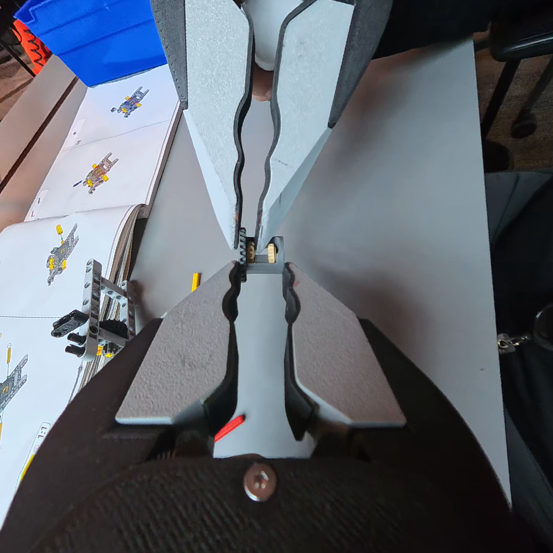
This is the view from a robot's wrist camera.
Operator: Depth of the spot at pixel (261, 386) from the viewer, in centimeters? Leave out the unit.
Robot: 16.7
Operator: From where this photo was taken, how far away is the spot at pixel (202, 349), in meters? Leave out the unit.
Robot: 0.080
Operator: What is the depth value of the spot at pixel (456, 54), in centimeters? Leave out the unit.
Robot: 24.8
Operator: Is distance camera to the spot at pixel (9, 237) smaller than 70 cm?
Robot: Yes
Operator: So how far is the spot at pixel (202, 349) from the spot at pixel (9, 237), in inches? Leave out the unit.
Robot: 14.0
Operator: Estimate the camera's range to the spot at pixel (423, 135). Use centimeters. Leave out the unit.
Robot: 22.0
